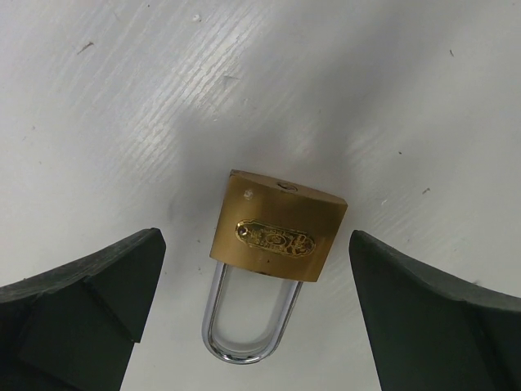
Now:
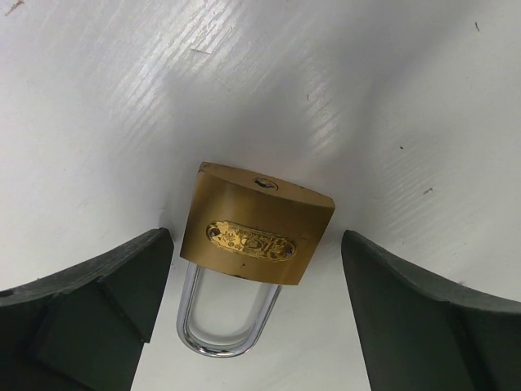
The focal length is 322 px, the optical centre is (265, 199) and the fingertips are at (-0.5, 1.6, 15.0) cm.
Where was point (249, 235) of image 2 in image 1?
[273, 232]
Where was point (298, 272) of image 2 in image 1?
[317, 269]
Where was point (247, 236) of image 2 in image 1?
[272, 233]
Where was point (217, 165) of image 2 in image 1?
[245, 172]
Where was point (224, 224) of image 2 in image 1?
[251, 222]
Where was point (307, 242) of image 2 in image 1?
[325, 238]
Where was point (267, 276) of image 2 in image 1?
[289, 273]
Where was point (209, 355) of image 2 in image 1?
[233, 362]
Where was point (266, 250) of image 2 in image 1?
[288, 246]
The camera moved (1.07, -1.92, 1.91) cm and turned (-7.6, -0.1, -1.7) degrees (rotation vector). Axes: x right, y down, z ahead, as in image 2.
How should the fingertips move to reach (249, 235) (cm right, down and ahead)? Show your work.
In image 1: (273, 232)
Lens distortion: small
With the camera's turn undone = (273, 232) rotated by (7.6, 0.1, 1.7) degrees = (273, 189)
Disparity in y = 189 - 235 = -46 px
Pixels from centre = 189 - 199 = -10 px
Depth = (focal length * move down - pixels from centre * move ahead) / disparity = (322 * (-1.92) - (-10) * 1.91) / (-46) = (-618.24 - (-19.1)) / (-46) = -599.14 / (-46) = 13.0 cm
Right of the camera = (x - centre x) * depth / focal length = (249 - 265) * 13.0 / 322 = -0.6 cm
Down from the camera = (y - centre y) * depth / focal length = (235 - 199) * 13.0 / 322 = 1.5 cm
From the fingertips = (right, down, depth) - fingertips = (-0.6, 1.5, 13.0) - (-0.5, 1.6, 15.0) = (-0.1, -0.1, -2.0) cm
Is that point where the fingertips would close? maybe
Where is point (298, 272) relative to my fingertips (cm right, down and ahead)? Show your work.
In image 1: (317, 269)
Lens distortion: small
With the camera's turn undone = (317, 269) rotated by (7.6, 0.1, 1.7) degrees = (315, 227)
Disparity in y = 227 - 272 = -45 px
Pixels from centre = 227 - 199 = 28 px
Depth = (focal length * move down - pixels from centre * move ahead) / disparity = (322 * (-1.92) - 28 * 1.91) / (-45) = (-618.24 - 53.48) / (-45) = -671.72 / (-45) = 14.9 cm
Right of the camera = (x - centre x) * depth / focal length = (298 - 265) * 14.9 / 322 = 1.5 cm
Down from the camera = (y - centre y) * depth / focal length = (272 - 199) * 14.9 / 322 = 3.4 cm
From the fingertips = (right, down, depth) - fingertips = (1.5, 3.4, 14.9) - (-0.5, 1.6, 15.0) = (2.0, 1.8, -0.1) cm
Is that point where the fingertips would close? maybe
